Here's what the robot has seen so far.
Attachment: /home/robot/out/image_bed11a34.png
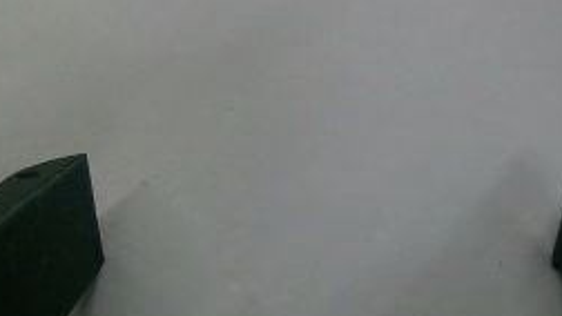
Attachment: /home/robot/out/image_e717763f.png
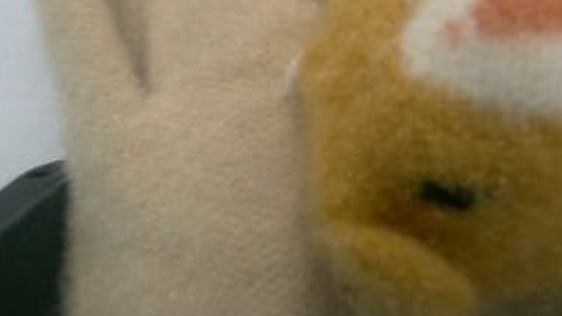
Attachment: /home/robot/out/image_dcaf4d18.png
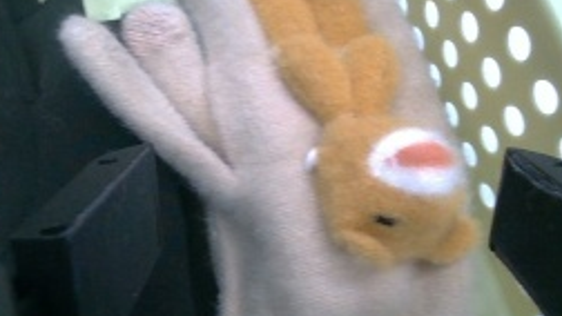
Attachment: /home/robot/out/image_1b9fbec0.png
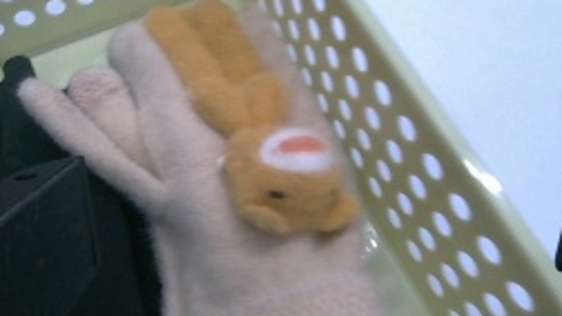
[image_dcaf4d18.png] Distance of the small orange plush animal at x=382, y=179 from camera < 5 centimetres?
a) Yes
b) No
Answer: b
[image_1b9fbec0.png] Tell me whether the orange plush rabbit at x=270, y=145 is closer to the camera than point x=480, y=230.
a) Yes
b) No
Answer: b
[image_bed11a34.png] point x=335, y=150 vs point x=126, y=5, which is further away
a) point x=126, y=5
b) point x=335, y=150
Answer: a
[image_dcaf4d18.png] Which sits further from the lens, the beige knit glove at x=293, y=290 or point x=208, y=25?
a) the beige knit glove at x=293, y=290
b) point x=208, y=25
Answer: b
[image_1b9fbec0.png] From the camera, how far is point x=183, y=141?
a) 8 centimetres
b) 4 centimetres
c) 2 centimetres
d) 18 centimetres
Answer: d
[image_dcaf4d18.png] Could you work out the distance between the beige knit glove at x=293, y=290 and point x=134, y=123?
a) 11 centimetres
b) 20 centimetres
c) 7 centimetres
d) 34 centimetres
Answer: c
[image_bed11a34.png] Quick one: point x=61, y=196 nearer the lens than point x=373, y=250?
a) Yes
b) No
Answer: a
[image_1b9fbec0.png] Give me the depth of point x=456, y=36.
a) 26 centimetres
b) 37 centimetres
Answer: a
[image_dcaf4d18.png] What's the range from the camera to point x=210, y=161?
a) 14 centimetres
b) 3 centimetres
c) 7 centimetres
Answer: a
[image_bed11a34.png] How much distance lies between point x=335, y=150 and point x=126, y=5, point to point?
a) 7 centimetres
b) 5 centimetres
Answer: a
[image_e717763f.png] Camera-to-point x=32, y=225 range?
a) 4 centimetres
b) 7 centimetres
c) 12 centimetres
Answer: b
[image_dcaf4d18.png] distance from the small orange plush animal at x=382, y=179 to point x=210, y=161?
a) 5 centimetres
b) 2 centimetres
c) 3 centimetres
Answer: a
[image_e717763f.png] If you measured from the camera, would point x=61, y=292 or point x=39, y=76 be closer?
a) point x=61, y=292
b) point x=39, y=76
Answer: a
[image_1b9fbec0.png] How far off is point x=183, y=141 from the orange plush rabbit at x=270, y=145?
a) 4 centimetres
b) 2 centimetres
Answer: a
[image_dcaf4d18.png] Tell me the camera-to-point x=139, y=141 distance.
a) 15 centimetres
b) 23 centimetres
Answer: a
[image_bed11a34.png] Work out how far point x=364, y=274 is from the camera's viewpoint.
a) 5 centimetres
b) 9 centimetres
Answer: b
